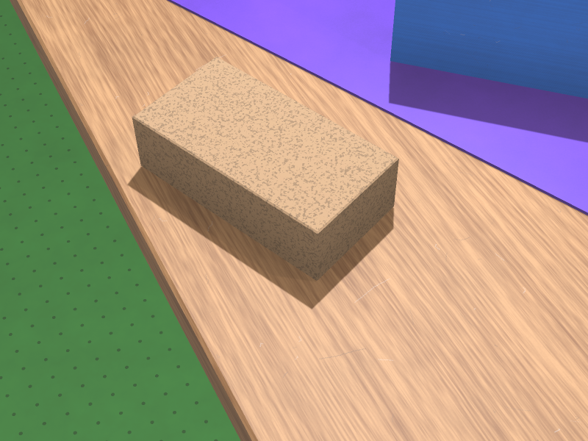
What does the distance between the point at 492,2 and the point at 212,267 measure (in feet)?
0.702

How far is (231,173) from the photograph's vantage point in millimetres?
468

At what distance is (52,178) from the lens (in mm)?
1573

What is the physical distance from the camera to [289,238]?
0.462 metres

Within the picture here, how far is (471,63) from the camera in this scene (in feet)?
1.840

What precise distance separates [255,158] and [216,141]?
23 millimetres

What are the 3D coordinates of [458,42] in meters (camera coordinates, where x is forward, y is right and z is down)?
(0.553, 0.095, -0.103)

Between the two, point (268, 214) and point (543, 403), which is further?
point (268, 214)

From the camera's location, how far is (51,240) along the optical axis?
58.48 inches

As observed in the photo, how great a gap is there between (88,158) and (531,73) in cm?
115.6

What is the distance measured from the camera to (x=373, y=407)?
424 millimetres

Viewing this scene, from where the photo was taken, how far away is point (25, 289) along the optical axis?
1.423 meters

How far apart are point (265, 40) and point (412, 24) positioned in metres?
0.095

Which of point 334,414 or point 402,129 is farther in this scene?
point 402,129

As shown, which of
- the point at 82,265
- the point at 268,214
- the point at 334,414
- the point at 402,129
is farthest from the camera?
the point at 82,265

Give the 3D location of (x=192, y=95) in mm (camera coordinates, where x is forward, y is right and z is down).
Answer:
(506, -54, -67)

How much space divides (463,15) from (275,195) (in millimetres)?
168

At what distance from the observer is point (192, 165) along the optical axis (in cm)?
48.4

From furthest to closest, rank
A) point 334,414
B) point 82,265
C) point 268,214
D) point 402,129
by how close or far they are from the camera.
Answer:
point 82,265 → point 402,129 → point 268,214 → point 334,414

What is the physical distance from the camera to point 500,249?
483mm

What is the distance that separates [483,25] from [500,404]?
0.225m

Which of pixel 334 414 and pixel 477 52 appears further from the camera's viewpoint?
pixel 477 52

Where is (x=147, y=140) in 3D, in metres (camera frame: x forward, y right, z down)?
(0.500, -0.077, -0.042)
